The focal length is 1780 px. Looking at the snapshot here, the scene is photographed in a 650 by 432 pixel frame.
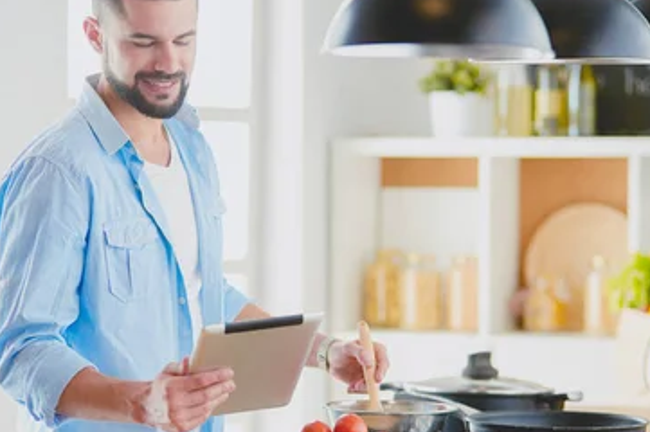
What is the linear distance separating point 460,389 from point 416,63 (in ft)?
9.04

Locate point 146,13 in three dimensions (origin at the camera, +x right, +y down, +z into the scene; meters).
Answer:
(-0.33, -0.37, 3.29)

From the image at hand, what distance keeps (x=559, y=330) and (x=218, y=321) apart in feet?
8.78

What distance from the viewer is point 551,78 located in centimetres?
589

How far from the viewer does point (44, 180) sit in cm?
315

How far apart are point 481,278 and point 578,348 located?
399 millimetres

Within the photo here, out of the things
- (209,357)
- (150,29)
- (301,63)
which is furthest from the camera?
(301,63)

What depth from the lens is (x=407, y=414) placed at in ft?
10.1

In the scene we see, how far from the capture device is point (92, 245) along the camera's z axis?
3.20 metres

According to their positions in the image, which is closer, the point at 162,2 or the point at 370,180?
the point at 162,2

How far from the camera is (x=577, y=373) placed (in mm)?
5766

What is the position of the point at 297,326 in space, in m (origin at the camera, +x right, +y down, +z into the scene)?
(-0.04, 0.18, 2.95)

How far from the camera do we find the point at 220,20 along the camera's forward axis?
5582 mm

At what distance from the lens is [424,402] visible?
3.30m

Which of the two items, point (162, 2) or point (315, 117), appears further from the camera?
point (315, 117)

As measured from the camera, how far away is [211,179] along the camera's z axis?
3.60m

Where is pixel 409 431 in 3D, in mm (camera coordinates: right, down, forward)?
(147, 373, 3089)

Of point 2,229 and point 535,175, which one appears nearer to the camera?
point 2,229

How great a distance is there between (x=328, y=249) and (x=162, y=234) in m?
2.63

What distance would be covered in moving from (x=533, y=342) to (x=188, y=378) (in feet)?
10.5

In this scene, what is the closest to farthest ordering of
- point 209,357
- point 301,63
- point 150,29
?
point 209,357 < point 150,29 < point 301,63

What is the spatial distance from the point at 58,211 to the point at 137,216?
194mm

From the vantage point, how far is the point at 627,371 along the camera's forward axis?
537 cm
